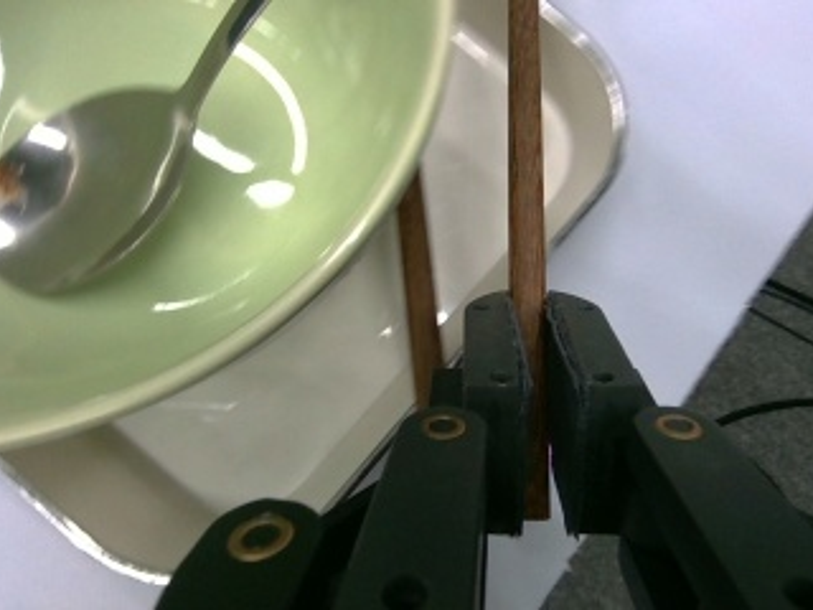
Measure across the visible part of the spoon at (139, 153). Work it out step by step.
Actual size ≈ 2.3 cm
Opposite edges: (100, 95), (169, 198)
Apparent size = sqrt((169 - 100)^2 + (198 - 95)^2) = 124 px
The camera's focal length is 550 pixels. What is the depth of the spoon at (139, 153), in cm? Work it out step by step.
Distance = focal length * actual size / apparent size = 550 * 2.3 / 124 = 10.2 cm
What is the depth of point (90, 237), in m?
0.103
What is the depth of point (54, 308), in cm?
11.0
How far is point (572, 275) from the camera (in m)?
0.141
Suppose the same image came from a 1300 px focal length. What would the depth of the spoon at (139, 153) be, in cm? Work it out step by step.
Distance = focal length * actual size / apparent size = 1300 * 2.3 / 124 = 24.1 cm
